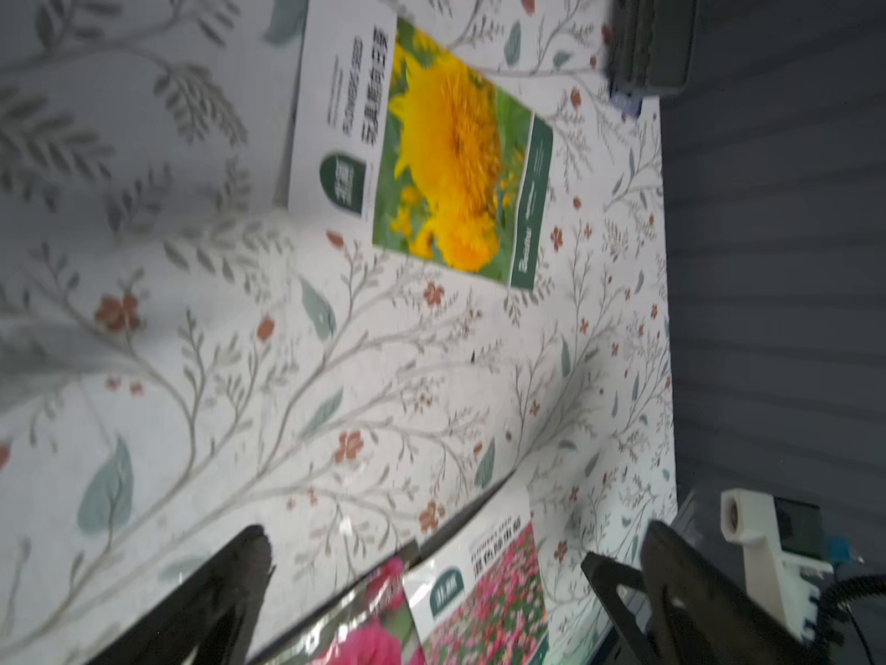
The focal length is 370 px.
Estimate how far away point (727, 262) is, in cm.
44.4
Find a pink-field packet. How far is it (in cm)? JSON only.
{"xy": [475, 592], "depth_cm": 25.6}
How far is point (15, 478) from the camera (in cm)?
11.6
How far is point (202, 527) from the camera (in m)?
0.15
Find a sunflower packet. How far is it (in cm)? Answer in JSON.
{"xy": [424, 153], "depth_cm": 20.4}
